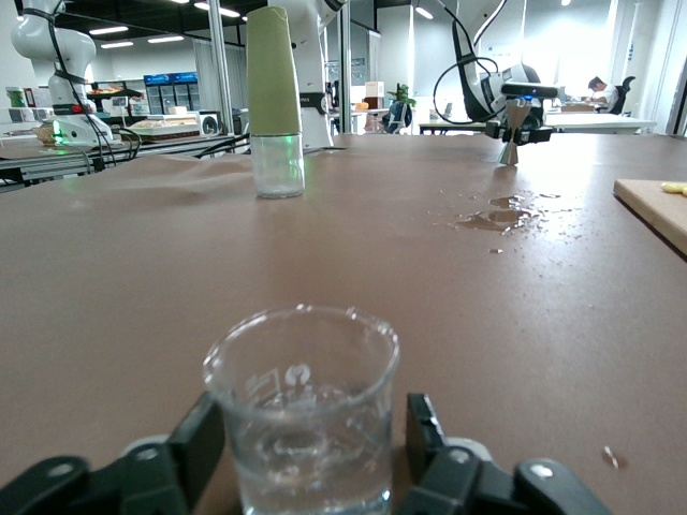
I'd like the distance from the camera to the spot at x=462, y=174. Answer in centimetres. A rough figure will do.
73

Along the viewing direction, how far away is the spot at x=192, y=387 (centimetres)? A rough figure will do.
19

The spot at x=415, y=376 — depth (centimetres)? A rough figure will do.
19

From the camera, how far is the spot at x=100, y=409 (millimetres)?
178

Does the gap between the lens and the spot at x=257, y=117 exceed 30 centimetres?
Yes.

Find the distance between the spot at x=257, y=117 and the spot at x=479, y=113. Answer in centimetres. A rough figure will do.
66

